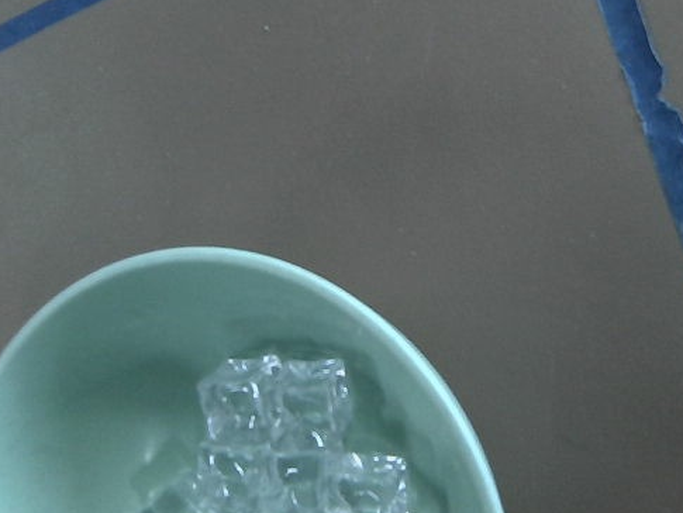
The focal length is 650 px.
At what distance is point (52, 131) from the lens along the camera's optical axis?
0.232m

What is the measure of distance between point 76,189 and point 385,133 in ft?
0.362

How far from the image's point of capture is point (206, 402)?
18.5cm

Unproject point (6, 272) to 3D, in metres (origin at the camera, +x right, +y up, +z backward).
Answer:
(-0.117, -0.005, -0.236)

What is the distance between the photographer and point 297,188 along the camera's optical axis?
0.197 meters

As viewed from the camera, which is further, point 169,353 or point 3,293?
point 3,293

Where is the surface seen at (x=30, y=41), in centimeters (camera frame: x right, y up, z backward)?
(-11.1, 7.7, -23.8)

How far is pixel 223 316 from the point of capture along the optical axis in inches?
6.60

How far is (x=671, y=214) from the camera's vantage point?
0.159 meters

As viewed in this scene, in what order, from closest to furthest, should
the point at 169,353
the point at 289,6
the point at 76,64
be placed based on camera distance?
the point at 169,353
the point at 289,6
the point at 76,64

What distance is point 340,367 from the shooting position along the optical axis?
0.176 metres

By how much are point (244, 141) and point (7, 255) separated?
3.88 inches

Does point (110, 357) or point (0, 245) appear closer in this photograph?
point (110, 357)

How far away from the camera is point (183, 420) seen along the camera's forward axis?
0.621 feet

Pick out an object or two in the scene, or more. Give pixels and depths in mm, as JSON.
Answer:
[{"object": "ice", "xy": [286, 461], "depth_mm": 182}]

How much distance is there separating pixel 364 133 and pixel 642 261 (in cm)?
8.4

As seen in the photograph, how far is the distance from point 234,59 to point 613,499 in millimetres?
166

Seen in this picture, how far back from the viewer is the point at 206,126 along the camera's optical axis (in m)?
0.210
